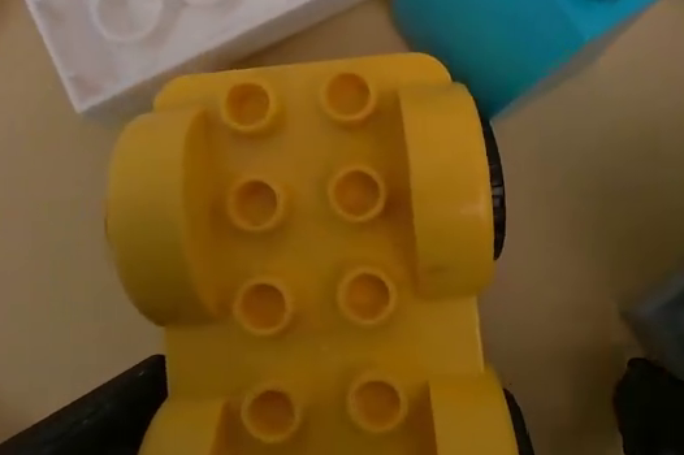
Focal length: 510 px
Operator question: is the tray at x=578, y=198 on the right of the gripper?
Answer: Yes.
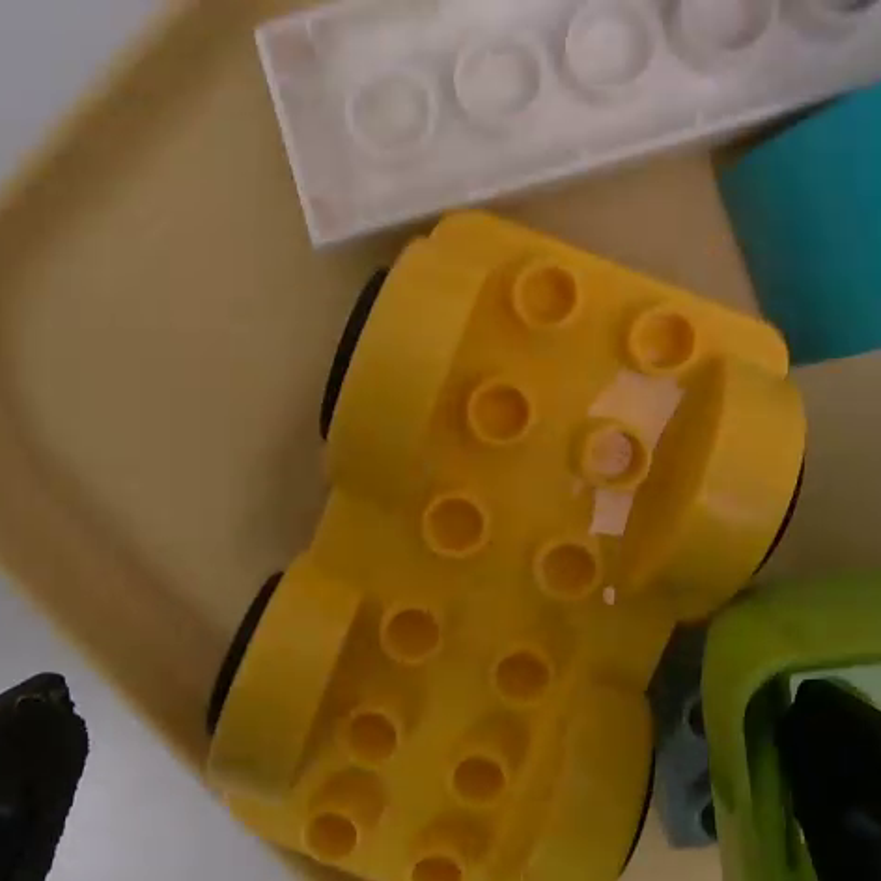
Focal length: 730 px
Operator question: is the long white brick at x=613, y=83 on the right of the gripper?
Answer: Yes.
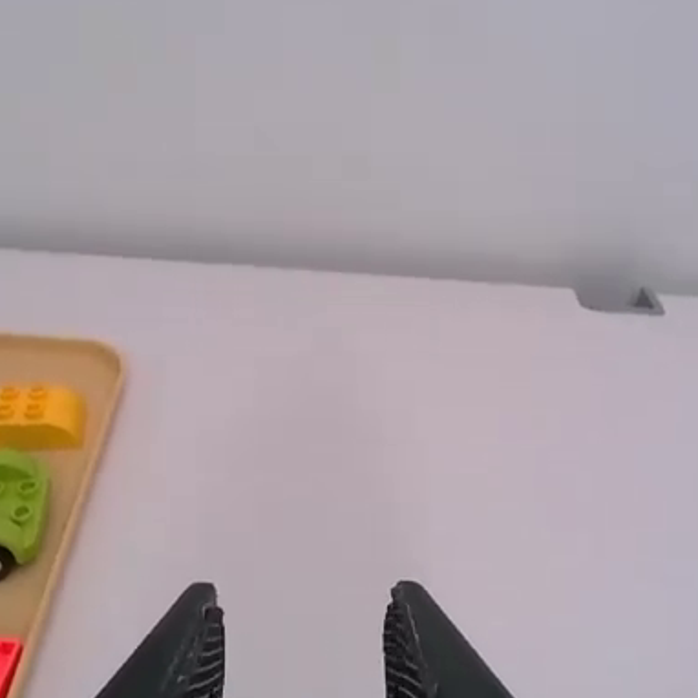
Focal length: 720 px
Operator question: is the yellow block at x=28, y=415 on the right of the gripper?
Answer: No.
